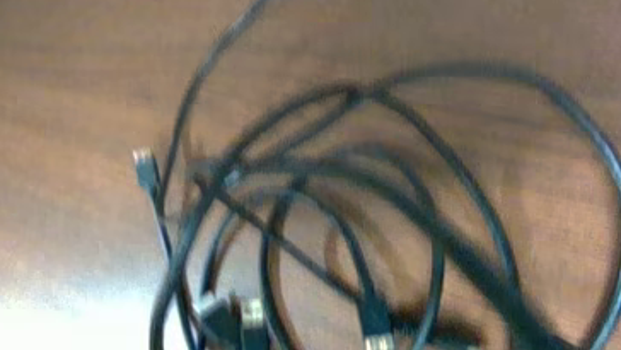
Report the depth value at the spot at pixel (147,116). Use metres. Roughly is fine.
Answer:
I'd say 0.43 m.
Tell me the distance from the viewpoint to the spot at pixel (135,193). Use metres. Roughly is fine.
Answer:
Looks like 0.41 m.
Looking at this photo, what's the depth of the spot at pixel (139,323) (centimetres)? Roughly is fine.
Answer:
Its depth is about 38 cm.
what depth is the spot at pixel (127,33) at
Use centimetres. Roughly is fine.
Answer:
Looks like 47 cm.
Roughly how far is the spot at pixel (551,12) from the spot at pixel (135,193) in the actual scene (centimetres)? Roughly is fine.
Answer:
Looks like 30 cm.
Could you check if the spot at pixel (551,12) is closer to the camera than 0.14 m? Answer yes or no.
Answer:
No
